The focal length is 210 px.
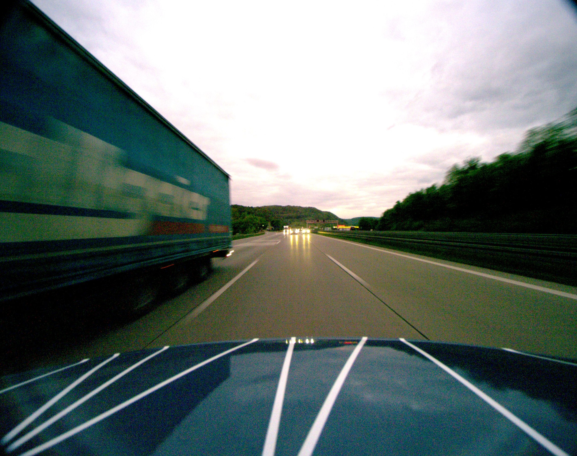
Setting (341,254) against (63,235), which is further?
(341,254)

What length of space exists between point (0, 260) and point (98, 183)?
1.44 meters

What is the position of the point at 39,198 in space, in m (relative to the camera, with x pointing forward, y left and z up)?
(2.40, 2.73, 0.32)

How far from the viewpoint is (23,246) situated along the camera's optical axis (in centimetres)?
224

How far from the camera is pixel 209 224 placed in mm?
7108

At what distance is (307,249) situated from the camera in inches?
653

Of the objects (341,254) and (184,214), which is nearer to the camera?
(184,214)

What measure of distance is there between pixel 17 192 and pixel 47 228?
17.5 inches

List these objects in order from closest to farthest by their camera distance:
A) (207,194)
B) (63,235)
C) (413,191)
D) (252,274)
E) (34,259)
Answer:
1. (34,259)
2. (63,235)
3. (207,194)
4. (252,274)
5. (413,191)

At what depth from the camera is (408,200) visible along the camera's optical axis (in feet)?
251

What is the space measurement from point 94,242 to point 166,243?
66.5 inches

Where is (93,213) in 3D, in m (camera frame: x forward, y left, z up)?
(3.02, 2.71, 0.19)

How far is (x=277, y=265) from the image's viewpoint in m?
9.68

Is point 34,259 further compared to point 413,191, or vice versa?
point 413,191

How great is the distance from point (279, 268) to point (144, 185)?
19.9ft

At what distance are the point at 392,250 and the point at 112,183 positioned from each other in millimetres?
14244

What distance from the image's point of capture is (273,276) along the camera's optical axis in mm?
7481

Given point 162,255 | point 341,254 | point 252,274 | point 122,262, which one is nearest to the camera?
point 122,262

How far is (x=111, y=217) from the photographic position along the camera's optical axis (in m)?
3.32

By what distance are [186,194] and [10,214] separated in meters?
3.57

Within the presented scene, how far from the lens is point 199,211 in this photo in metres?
6.35

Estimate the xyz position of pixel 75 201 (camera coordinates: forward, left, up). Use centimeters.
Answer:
(278, 271, 34)

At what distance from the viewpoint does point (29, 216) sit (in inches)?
90.6
